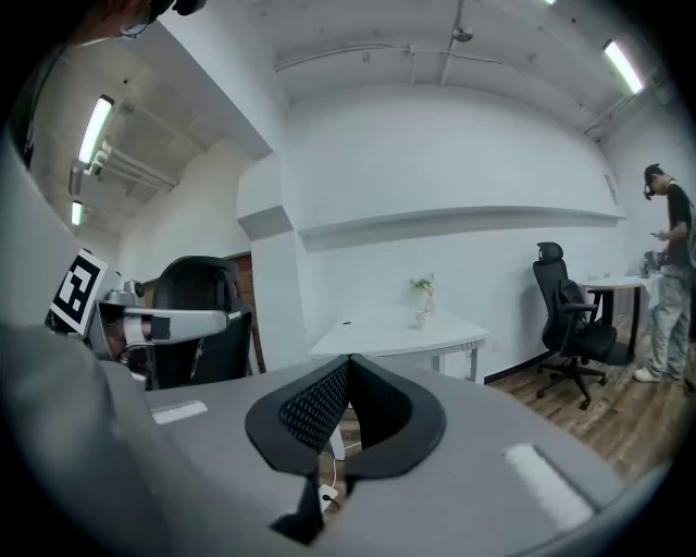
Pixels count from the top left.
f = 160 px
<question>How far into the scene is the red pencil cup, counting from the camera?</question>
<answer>This image doesn't seem to have a red pencil cup in it.</answer>
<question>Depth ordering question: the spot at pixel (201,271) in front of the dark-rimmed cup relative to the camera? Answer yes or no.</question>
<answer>No dark-rimmed cup in view, so I can't say.</answer>
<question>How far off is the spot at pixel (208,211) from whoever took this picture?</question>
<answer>From the lens, the spot at pixel (208,211) is about 1.366 meters away.</answer>
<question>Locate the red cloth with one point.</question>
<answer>I don't see any red cloth in this image.</answer>
